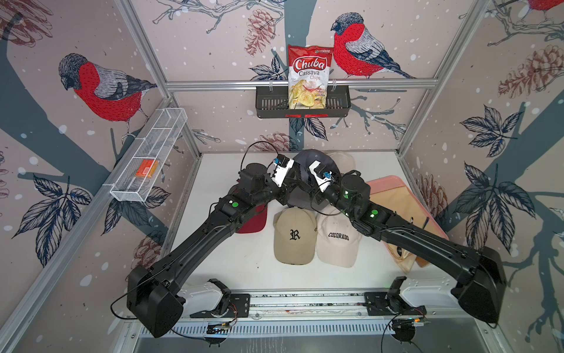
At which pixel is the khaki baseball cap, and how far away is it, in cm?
(295, 228), 85.3 cm
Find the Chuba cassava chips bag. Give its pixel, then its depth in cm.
(308, 66), 86.7 cm
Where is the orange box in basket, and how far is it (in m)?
(146, 168), 0.725 m
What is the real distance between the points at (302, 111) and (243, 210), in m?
0.543
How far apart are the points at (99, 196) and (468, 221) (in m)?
1.262
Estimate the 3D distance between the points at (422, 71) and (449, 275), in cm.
86.0
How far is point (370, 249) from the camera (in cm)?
87.0
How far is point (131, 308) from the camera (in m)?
0.425
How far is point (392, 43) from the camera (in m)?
0.854
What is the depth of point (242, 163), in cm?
53.4
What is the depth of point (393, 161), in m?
1.204
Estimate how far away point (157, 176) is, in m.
0.734
